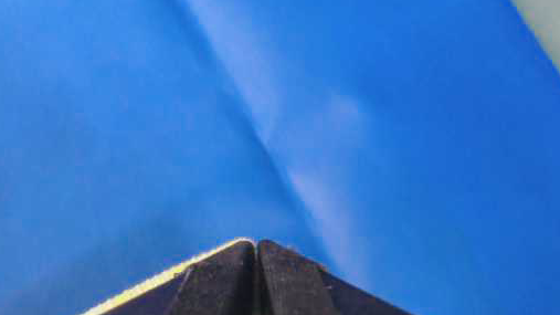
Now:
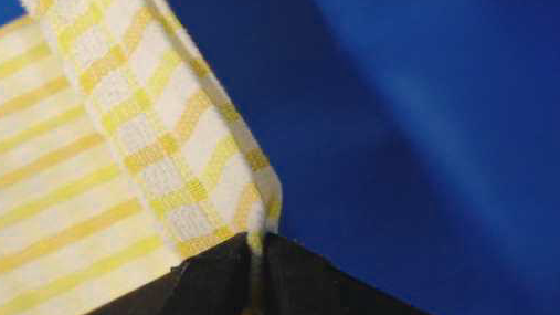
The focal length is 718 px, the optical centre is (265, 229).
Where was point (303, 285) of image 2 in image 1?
on the gripper
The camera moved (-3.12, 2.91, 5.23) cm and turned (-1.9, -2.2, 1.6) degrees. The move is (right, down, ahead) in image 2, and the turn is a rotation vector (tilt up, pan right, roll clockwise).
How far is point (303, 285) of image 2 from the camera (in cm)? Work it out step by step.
In image 1: it moves with the camera, so can't triangulate
Depth ≈ 11.4 cm
